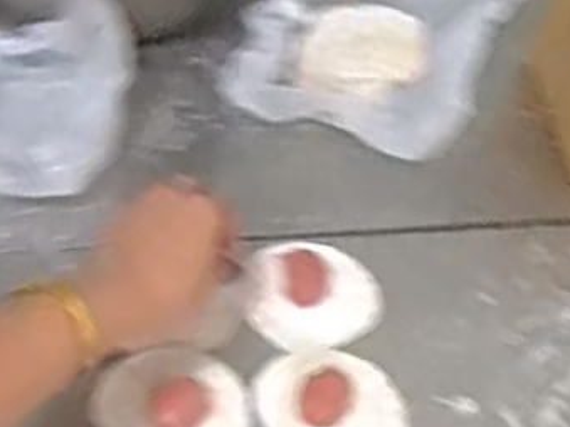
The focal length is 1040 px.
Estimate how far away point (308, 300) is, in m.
0.668
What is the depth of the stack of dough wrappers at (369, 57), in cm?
74.5
